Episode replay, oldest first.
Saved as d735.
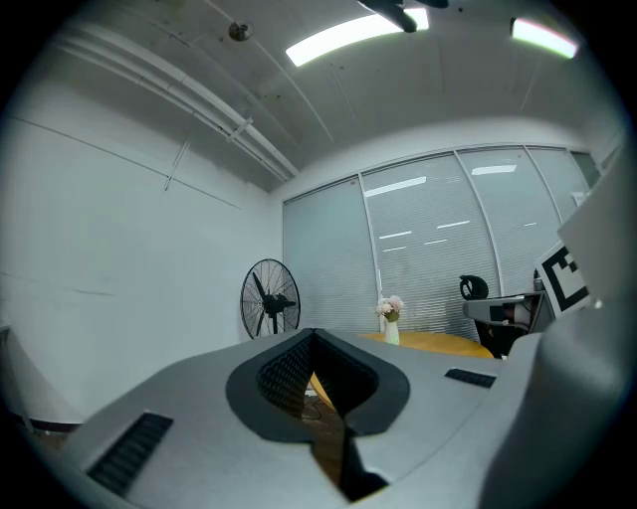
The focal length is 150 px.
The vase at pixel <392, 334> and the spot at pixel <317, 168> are 210 cm apart.
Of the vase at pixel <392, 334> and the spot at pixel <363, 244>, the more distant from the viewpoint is the spot at pixel <363, 244>.
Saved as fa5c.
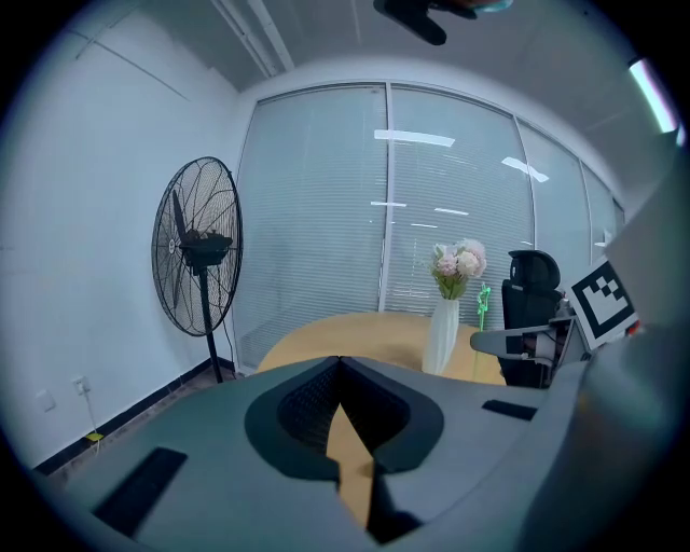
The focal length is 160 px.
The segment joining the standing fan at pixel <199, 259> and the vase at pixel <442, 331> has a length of 95 cm.
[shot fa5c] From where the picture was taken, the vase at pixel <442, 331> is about 34 cm away.
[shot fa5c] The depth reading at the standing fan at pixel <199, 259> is 60 cm.
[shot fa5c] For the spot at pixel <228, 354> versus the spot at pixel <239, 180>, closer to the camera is the spot at pixel <239, 180>.
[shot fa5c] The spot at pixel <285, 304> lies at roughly 106 cm from the camera.
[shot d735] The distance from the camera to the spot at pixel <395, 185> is 142 cm.
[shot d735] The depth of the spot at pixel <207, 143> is 139 cm.
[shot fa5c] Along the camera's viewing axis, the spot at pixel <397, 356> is 46 cm out.
